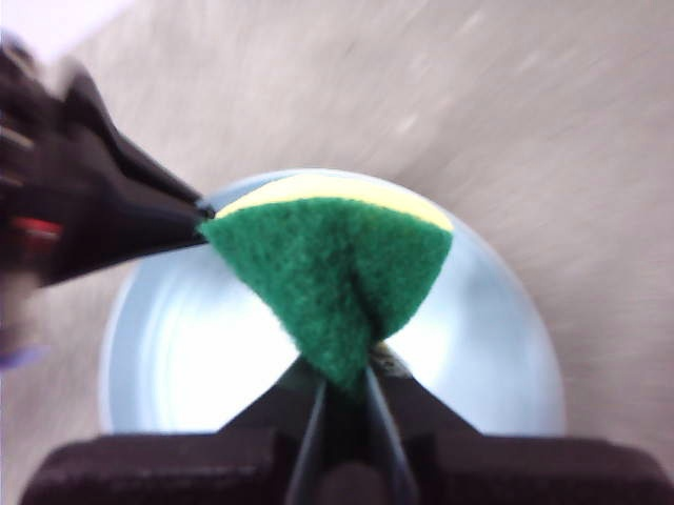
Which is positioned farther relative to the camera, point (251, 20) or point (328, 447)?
point (251, 20)

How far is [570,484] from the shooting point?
5.3 centimetres

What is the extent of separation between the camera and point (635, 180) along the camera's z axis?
13.82 inches

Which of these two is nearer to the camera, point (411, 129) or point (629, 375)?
point (629, 375)

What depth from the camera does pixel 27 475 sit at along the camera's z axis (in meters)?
0.332

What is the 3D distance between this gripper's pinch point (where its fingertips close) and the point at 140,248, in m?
0.125

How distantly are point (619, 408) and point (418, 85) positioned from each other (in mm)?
312

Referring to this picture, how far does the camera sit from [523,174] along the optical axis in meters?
0.373

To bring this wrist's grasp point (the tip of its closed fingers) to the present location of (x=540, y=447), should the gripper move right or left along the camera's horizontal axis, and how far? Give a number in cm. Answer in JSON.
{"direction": "right", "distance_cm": 2.3}

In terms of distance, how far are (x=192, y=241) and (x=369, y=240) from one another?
15.0 cm

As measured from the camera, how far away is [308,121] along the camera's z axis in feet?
1.476

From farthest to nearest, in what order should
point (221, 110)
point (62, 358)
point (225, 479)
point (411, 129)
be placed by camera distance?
1. point (221, 110)
2. point (411, 129)
3. point (62, 358)
4. point (225, 479)

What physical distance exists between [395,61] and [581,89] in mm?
171

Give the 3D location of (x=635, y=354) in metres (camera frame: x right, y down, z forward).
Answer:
(0.177, 0.063, 0.292)

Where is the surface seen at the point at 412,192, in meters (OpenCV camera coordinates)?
(0.055, -0.048, 0.387)

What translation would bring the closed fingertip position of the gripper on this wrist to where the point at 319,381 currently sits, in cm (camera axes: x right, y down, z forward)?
(-0.5, 0.1, -3.5)

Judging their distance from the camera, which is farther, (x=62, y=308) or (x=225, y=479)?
(x=62, y=308)

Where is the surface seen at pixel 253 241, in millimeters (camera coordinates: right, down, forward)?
(-20, -2, 102)

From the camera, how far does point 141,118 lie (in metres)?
0.500

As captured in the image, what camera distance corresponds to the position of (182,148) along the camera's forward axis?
46.5 centimetres

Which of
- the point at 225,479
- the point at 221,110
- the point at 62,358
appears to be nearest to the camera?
the point at 225,479

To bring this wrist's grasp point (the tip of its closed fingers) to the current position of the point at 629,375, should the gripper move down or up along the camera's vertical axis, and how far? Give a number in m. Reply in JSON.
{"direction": "down", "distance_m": 0.049}

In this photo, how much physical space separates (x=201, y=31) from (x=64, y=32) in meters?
0.189

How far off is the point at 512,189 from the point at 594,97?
116mm

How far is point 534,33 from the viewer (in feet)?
1.472

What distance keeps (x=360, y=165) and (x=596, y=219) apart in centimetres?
18.8

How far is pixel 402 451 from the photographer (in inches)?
2.78
